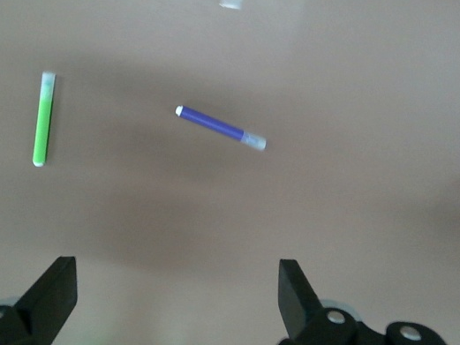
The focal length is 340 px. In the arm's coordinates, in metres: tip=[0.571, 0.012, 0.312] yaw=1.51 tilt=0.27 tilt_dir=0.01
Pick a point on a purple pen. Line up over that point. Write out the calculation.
Purple pen: at (220, 127)
Spot straight below the gripper: (187, 101)
Error right in the picture ≈ 0.044 m
Error up in the picture ≈ -0.037 m
Picture right, in the arm's axes = (cos(yaw), sin(yaw)) = (cos(1.51), sin(1.51)) = (0.061, 0.998)
Picture up, in the arm's axes = (-sin(yaw), cos(yaw)) = (-0.998, 0.061)
Move = error right * picture right + error up * picture up = 0.044 * (0.061, 0.998) + (-0.037) * (-0.998, 0.061) = (0.040, 0.042) m
Target = tip + move = (0.571, 0.012) + (0.040, 0.042) = (0.611, 0.054) m
Distance to move = sqrt(0.040^2 + 0.042^2) = 0.058 m
Lined up before moving (within 0.02 m)? 0.058 >= 0.02, so no
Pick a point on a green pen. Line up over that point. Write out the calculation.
Green pen: at (44, 119)
Spot straight below the gripper: (187, 101)
Error right in the picture ≈ -0.194 m
Error up in the picture ≈ -0.020 m
Picture right, in the arm's axes = (cos(yaw), sin(yaw)) = (cos(1.51), sin(1.51)) = (0.061, 0.998)
Picture up, in the arm's axes = (-sin(yaw), cos(yaw)) = (-0.998, 0.061)
Move = error right * picture right + error up * picture up = -0.194 * (0.061, 0.998) + (-0.020) * (-0.998, 0.061) = (0.008, -0.195) m
Target = tip + move = (0.571, 0.012) + (0.008, -0.195) = (0.579, -0.183) m
Distance to move = sqrt(0.008^2 + (-0.195)^2) = 0.195 m
Lined up before moving (within 0.02 m)? 0.195 >= 0.02, so no
